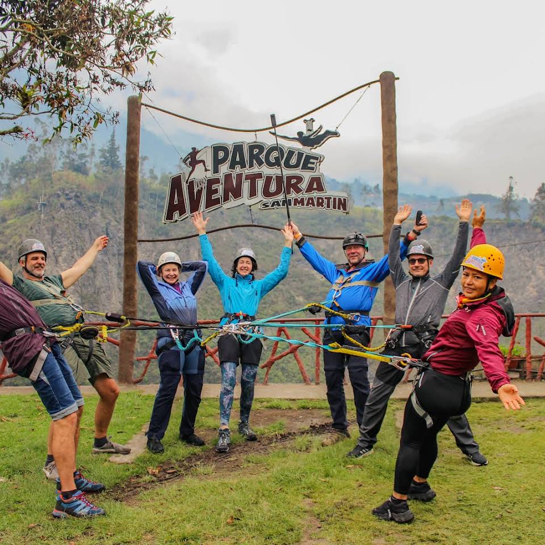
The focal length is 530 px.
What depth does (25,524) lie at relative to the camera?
4230mm

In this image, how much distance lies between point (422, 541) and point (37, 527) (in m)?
2.98

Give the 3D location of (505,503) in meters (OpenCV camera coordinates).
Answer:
(1.93, 1.92, 4.38)

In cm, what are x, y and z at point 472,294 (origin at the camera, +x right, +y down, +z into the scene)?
(148, 16, 391)

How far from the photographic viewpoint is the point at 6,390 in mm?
9781

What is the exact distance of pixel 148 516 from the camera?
13.9ft

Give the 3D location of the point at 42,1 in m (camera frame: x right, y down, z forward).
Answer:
(-3.37, -3.98, 7.75)

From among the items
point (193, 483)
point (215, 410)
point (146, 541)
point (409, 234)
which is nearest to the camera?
point (146, 541)

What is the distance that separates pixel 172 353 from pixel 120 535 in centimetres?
243

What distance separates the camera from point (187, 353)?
6312 mm

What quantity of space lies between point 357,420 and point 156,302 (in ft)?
9.06

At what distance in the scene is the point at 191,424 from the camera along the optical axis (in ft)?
21.0

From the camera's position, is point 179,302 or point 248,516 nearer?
point 248,516

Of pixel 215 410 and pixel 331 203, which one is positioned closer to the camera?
pixel 215 410

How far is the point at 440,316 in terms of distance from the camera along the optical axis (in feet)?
18.5

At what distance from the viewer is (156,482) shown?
5.19 metres

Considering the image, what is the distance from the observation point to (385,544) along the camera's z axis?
150 inches

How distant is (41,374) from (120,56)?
5.46 metres

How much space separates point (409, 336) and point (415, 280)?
623mm

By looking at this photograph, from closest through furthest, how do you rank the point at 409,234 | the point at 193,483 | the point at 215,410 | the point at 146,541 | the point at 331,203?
the point at 146,541 → the point at 193,483 → the point at 409,234 → the point at 215,410 → the point at 331,203

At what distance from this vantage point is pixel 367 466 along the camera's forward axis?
530 centimetres

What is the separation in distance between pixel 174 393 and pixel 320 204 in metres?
5.73

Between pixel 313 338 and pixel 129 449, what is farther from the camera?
pixel 313 338
